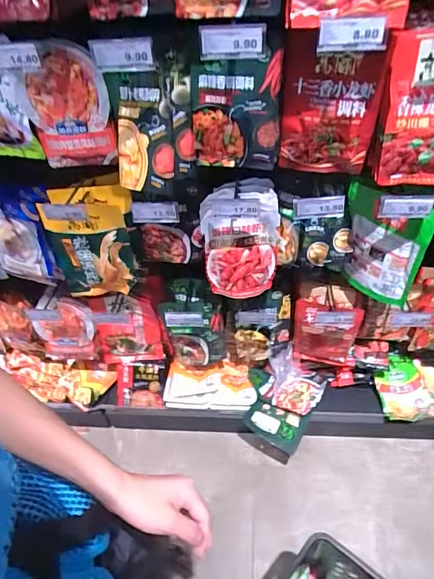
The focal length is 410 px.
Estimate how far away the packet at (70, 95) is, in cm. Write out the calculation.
Opposite edges: (55, 39), (80, 166)
True size: about 28.1 cm
Apparent size = sqrt((80 - 55)^2 + (166 - 39)^2) = 129 px
Depth = focal length * true size / apparent size = 410 * 28.1 / 129 = 89.3 cm
